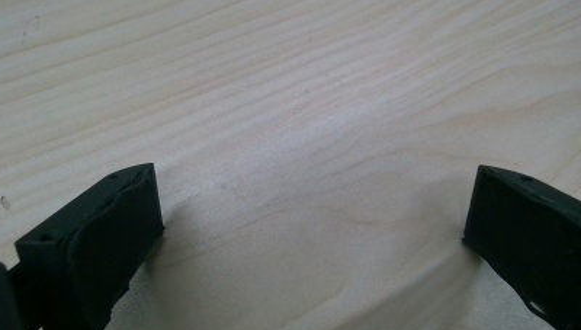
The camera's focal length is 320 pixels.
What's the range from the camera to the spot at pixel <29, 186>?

The camera is 10.3 centimetres from the spot at pixel <29, 186>.

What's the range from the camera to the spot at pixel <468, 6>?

The camera is 14.1 centimetres from the spot at pixel <468, 6>.

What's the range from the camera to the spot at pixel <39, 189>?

The camera is 10.3 centimetres from the spot at pixel <39, 189>.

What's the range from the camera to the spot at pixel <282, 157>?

The camera is 10.9 centimetres from the spot at pixel <282, 157>.

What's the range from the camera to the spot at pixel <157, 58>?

The camera is 12.8 centimetres from the spot at pixel <157, 58>.

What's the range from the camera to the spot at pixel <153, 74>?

The camera is 12.4 centimetres from the spot at pixel <153, 74>.

